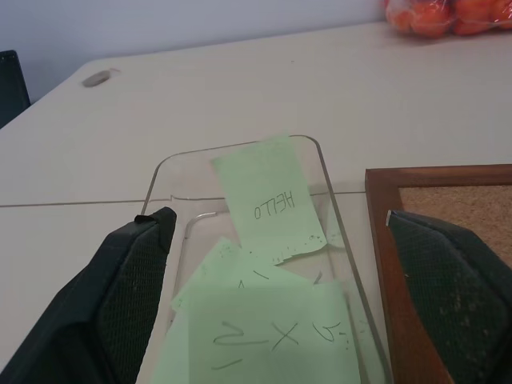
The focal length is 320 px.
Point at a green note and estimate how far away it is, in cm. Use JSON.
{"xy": [270, 200], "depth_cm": 20.6}
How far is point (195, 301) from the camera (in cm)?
18.4
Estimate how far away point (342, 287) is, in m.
0.176
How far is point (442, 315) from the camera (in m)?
0.073
